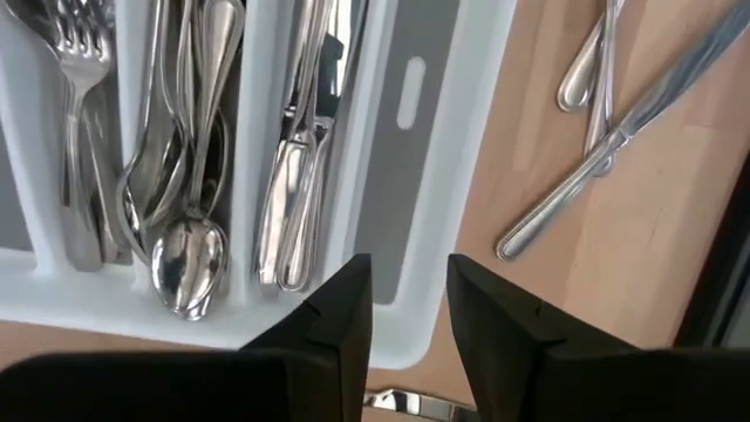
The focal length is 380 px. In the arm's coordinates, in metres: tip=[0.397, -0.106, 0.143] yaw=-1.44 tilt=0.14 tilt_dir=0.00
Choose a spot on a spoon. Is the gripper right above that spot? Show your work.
Spoon: pixel (191, 251)
Spot straight below the gripper: (384, 192)
Offset right in the picture ≈ -0.113 m
Offset up in the picture ≈ -0.030 m
Picture right, in the arm's axes = (cos(yaw), sin(yaw)) = (cos(-1.44), sin(-1.44)) = (0.130, -0.991)
Picture up, in the arm's axes = (-sin(yaw), cos(yaw)) = (0.991, 0.130)
Move = offset right * picture right + offset up * picture up = -0.113 * (0.130, -0.991) + (-0.030) * (0.991, 0.130) = (-0.044, 0.108) m
Target = tip + move = (0.397, -0.106) + (-0.044, 0.108) = (0.353, 0.002) m
Length of the move = sqrt((-0.044)^2 + 0.108^2) = 0.117 m
Lined up (within 0.02 m)? 0.117 >= 0.02, so no
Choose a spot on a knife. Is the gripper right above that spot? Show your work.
Knife: pixel (686, 70)
Spot straight below the gripper: (384, 192)
Offset right in the picture ≈ 0.187 m
Offset up in the picture ≈ 0.077 m
Picture right, in the arm's axes = (cos(yaw), sin(yaw)) = (cos(-1.44), sin(-1.44)) = (0.130, -0.991)
Picture up, in the arm's axes = (-sin(yaw), cos(yaw)) = (0.991, 0.130)
Move = offset right * picture right + offset up * picture up = 0.187 * (0.130, -0.991) + 0.077 * (0.991, 0.130) = (0.101, -0.175) m
Target = tip + move = (0.397, -0.106) + (0.101, -0.175) = (0.498, -0.281) m
Length of the move = sqrt(0.101^2 + (-0.175)^2) = 0.202 m
Lined up (within 0.02 m)? 0.202 >= 0.02, so no
